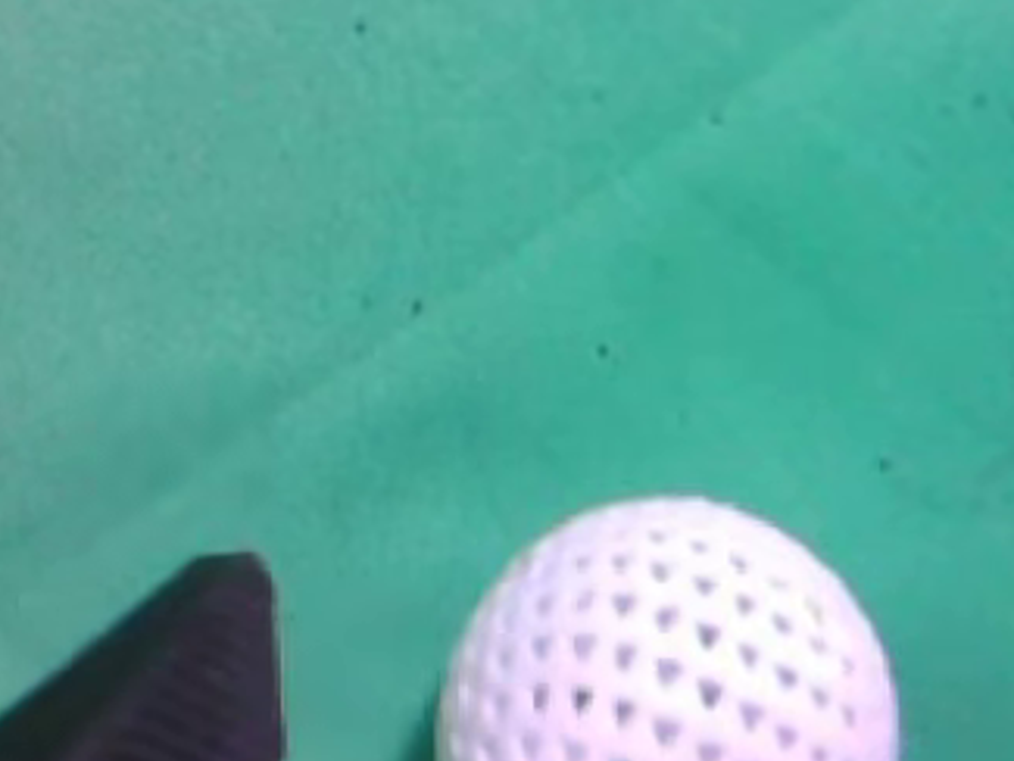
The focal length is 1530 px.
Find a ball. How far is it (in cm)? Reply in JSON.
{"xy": [666, 743], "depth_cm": 11.9}
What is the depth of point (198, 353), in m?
0.154
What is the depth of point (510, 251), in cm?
15.8
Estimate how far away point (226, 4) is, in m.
0.154
